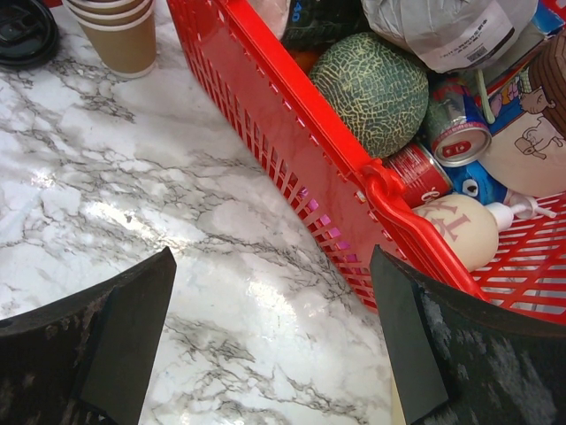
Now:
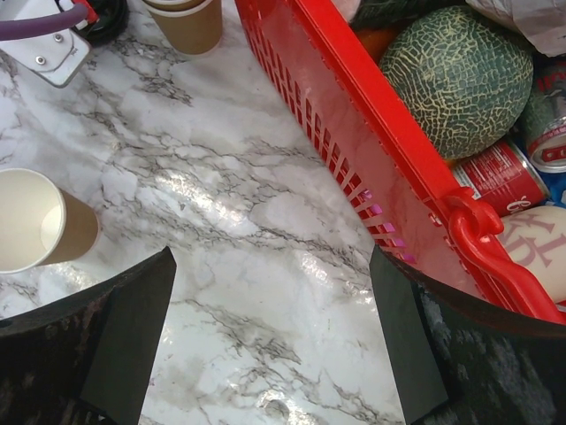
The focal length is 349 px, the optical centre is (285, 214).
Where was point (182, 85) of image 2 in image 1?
[124, 103]
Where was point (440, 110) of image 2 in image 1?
[359, 115]
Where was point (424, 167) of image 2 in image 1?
[343, 147]
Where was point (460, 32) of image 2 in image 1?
[368, 52]
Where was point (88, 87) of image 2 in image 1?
[25, 105]
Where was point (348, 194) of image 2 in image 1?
[287, 197]
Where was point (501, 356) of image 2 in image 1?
on the gripper
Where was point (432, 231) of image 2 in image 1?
[360, 210]
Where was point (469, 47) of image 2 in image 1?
[376, 63]
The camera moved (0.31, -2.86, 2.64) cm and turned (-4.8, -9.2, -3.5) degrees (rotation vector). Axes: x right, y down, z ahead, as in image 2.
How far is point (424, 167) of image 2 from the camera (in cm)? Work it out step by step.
In image 1: (343, 147)
Lens distortion: small
Without the rotation = (343, 147) rotated by (4.8, 9.2, 3.5) degrees = (410, 118)
Shift in y = 118 - 167 = -49 px
Pixels from centre = 118 - 214 = -96 px
Depth = (focal length · move down - pixels from centre · move ahead) / shift = (349 · (-2.86) - (-96) · 2.64) / (-49) = (-998.14 - (-253.44)) / (-49) = -744.7 / (-49) = 15.2 cm
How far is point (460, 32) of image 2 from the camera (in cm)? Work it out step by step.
In image 1: (368, 52)
Lens distortion: small
Without the rotation = (368, 52) rotated by (4.8, 9.2, 3.5) degrees = (447, 12)
Shift in y = 12 - 32 = -20 px
Pixels from centre = 12 - 214 = -202 px
Depth = (focal length · move down - pixels from centre · move ahead) / shift = (349 · (-2.86) - (-202) · 2.64) / (-20) = (-998.14 - (-533.28)) / (-20) = -464.86 / (-20) = 23.2 cm
